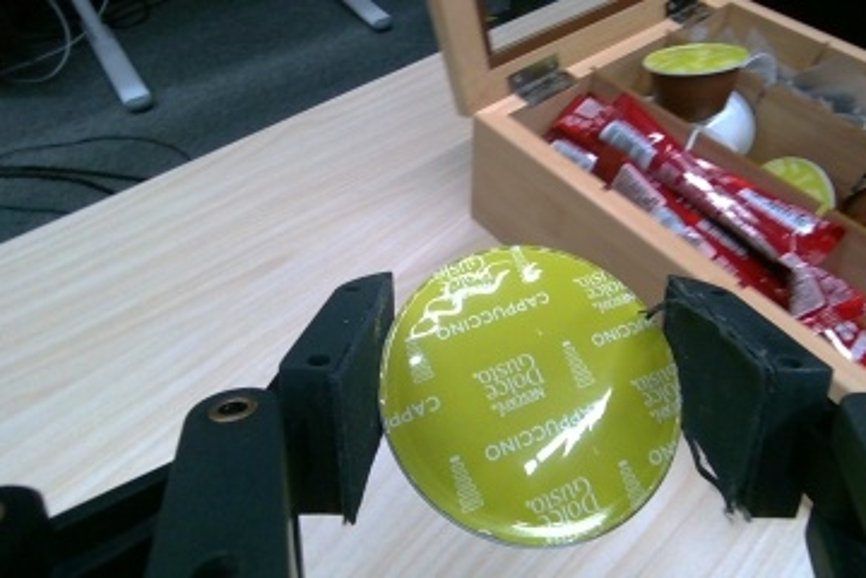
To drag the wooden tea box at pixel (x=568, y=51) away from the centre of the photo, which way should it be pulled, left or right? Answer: right
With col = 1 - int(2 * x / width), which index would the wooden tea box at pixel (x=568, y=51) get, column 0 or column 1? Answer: column 0
